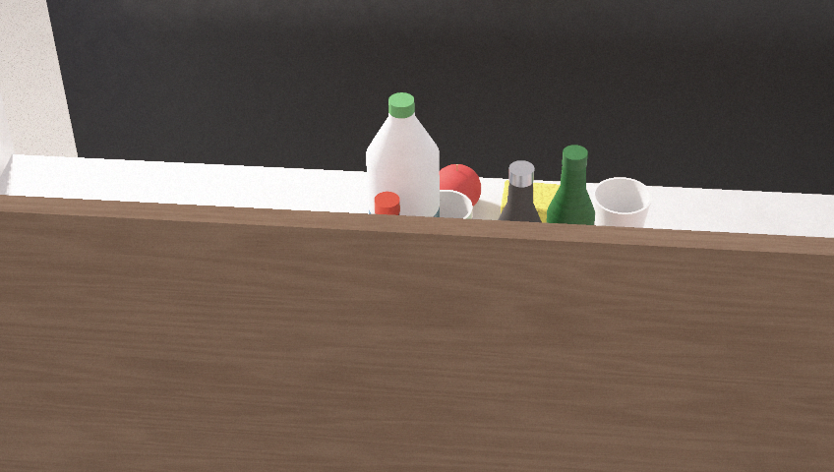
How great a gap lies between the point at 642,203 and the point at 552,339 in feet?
2.769

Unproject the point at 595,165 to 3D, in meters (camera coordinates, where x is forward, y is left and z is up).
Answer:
(2.451, -0.295, 0.116)

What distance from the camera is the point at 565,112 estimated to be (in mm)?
2387

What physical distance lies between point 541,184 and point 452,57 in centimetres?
38.2

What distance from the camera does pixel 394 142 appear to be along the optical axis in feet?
5.699

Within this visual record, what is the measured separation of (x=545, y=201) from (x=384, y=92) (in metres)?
0.482

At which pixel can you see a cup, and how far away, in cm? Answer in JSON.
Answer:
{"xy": [622, 203], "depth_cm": 199.0}

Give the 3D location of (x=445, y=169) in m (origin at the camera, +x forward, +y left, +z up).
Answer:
(2.037, -0.039, 0.091)

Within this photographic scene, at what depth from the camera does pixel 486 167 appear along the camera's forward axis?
2.475m

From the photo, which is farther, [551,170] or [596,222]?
[551,170]

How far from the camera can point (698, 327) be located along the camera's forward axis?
44.60 inches

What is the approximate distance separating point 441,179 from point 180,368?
860 mm

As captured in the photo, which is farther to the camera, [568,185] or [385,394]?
[568,185]

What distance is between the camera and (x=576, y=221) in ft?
5.946

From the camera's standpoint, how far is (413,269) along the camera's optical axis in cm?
112.3

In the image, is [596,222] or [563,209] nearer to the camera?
[563,209]

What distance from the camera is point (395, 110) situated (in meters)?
1.720

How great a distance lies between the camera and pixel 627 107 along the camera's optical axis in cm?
236.9
